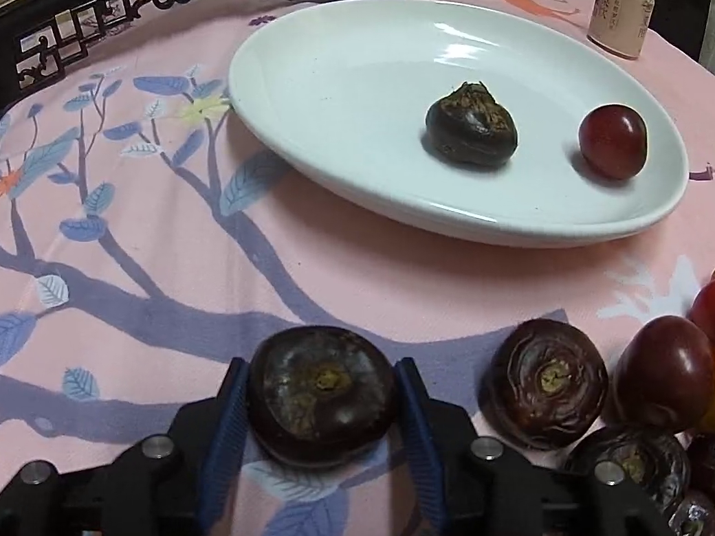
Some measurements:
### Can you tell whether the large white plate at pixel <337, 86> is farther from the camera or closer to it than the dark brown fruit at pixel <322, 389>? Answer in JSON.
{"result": "farther"}

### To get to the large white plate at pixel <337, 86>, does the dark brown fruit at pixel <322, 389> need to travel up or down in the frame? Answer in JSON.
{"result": "up"}

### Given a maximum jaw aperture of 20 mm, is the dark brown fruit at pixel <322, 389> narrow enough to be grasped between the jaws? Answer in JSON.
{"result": false}

